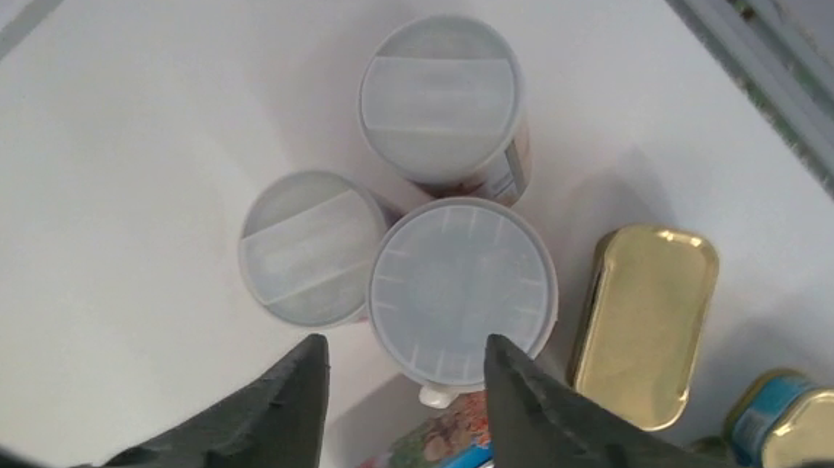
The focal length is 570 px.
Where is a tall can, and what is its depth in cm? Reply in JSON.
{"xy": [440, 98], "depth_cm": 21.8}
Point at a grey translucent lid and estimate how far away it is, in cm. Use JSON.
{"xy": [462, 273], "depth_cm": 19.3}
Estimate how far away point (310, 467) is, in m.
0.134
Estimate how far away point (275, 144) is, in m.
0.367
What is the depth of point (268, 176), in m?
0.367
